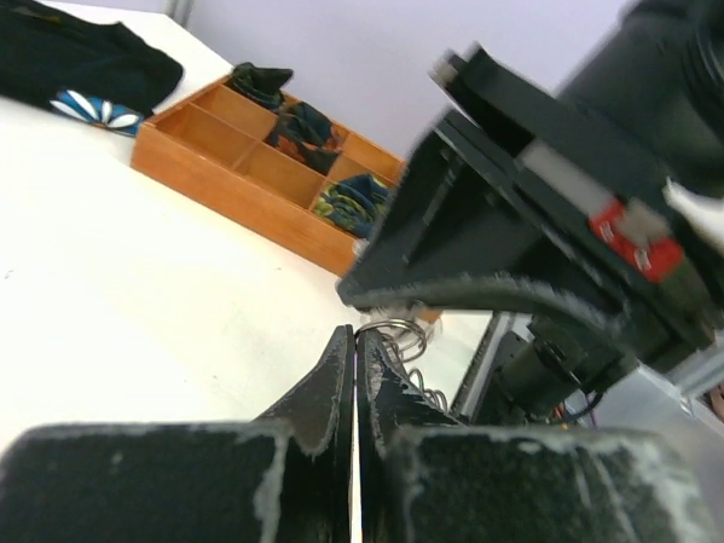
Query: So how far away from us is the tray at [230, 180] in this picture? Measure in cm. Tell me briefly.
Result: It's about 44.4 cm away.
Query: Can you measure the surface at [398, 282] to the surface at [571, 308]? Measure in cm. Tell me briefly.
Result: It comes to 7.3 cm.
Query: Please report the distance between the lens and the surface at [330, 255]. Measure in cm. Tell me briefly.
Result: About 47.5 cm from the camera.
Query: Can you estimate how far the tray at [230, 180] is from the surface at [658, 276]? Measure in cm. Tell me briefly.
Result: approx 40.5 cm
Query: How far is the surface at [398, 282] from where the picture was taken? Measure in cm. Tell me briefly.
Result: 17.5 cm, roughly.
Query: From this vantage point, how far off is the surface at [480, 386]? Measure in cm. Tell me briefly.
Result: 46.9 cm.
Query: Which is the closer of the two, the surface at [167, 40] or the surface at [620, 45]? Tell me briefly.
Result: It's the surface at [620, 45].
Query: Estimate the distance that separates the surface at [330, 255] and the surface at [620, 45]. Measure in cm. Tell me briefly.
Result: About 36.9 cm, straight-line.
